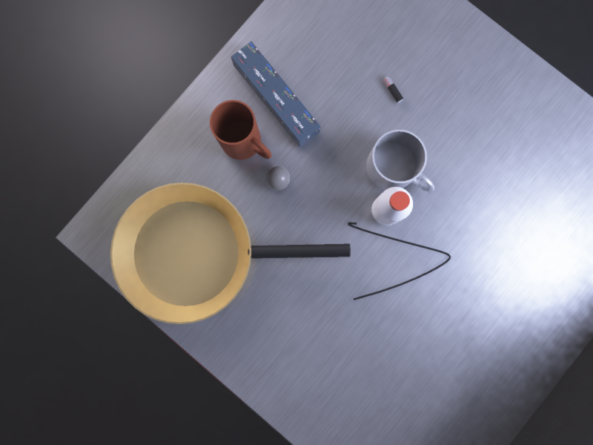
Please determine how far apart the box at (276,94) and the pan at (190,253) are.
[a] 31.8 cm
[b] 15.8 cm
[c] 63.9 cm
a
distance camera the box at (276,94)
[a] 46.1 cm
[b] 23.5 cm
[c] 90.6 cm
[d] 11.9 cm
c
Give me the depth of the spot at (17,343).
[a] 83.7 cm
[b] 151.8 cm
b
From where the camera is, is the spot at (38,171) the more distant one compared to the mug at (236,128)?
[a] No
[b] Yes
b
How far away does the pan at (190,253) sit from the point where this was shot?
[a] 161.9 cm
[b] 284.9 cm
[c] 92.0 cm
c
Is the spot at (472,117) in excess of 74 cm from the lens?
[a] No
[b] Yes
b
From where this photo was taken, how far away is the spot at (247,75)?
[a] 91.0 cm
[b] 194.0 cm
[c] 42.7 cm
a
